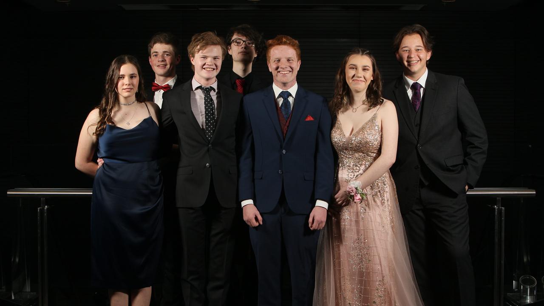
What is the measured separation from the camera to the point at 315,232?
265 cm

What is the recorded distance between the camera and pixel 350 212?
8.93 ft

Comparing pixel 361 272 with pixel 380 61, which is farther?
pixel 380 61

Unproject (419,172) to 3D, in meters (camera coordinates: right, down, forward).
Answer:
(0.91, 0.12, 2.91)

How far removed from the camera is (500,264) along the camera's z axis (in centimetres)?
329

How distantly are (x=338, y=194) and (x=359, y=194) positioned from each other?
0.45ft

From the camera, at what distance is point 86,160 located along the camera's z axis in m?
2.83

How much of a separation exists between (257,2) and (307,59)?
0.90 m

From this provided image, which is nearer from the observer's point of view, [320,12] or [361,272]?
[361,272]

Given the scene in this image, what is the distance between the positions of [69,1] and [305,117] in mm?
4060

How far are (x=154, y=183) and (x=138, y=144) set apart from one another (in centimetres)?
25

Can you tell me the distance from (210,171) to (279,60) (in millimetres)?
752

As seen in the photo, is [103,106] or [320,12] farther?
[320,12]

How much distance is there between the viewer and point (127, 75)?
8.96 feet

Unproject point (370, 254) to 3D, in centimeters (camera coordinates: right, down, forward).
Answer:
(56, 58, 268)

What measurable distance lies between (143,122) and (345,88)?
1.21 m

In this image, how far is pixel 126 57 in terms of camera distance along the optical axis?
276 centimetres

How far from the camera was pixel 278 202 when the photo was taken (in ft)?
8.64

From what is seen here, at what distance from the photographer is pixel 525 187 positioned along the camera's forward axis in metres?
3.85

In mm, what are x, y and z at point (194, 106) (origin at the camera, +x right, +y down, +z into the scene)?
(-466, -278, 2820)

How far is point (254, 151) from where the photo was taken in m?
2.73
